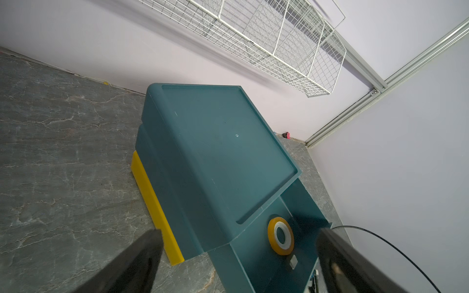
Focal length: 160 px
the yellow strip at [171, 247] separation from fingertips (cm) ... 24.3
